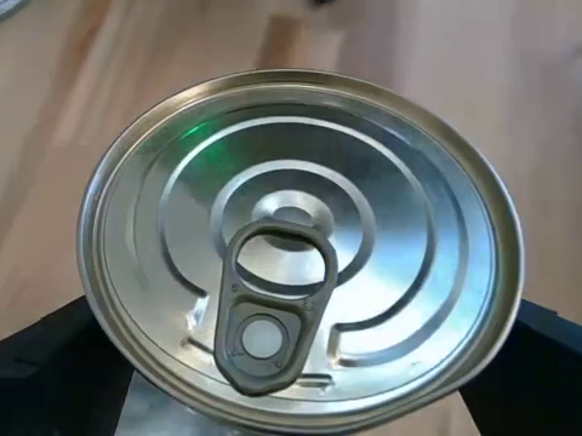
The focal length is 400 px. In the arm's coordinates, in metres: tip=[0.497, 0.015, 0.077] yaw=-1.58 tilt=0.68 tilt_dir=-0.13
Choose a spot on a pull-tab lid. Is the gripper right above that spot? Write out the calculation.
Pull-tab lid: at (302, 246)
Spot straight below the gripper: (290, 285)
Gap right in the image: about -0.004 m
Gap up in the image: about 0.002 m
Image right, in the arm's axes = (cos(yaw), sin(yaw)) = (cos(-1.58), sin(-1.58)) = (-0.009, -1.000)
Image up, in the arm's axes = (-sin(yaw), cos(yaw)) = (1.000, -0.009)
Move = gap right * image right + gap up * image up = -0.004 * (-0.009, -1.000) + 0.002 * (1.000, -0.009) = (0.002, 0.004) m
New position = tip + move = (0.497, 0.015) + (0.002, 0.004) = (0.499, 0.019) m
Length of the move = sqrt(0.002^2 + 0.004^2) = 0.004 m
Lined up (within 0.02 m)? 0.004 < 0.02, so yes
